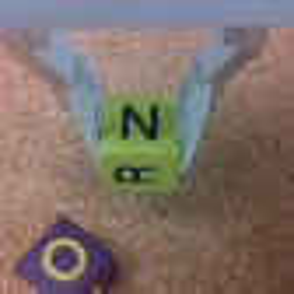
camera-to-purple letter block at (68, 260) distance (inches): 7.0
